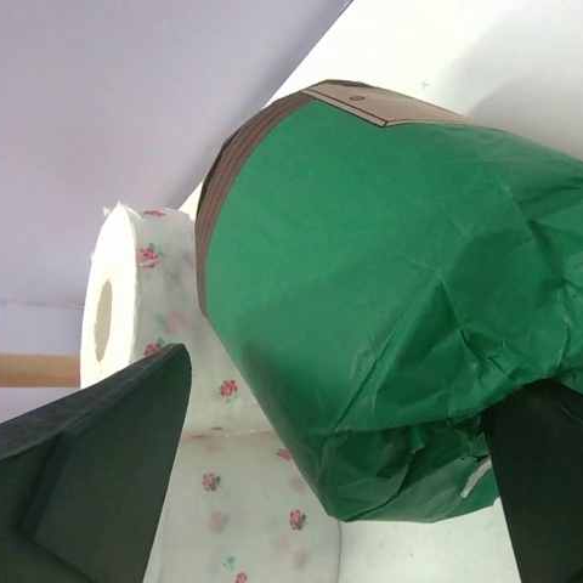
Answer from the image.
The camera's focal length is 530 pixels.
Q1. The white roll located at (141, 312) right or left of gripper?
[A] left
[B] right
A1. A

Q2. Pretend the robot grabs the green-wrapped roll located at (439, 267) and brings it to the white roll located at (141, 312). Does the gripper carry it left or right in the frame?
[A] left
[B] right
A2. A

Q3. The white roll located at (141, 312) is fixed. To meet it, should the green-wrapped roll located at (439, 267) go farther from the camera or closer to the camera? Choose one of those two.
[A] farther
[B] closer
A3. A

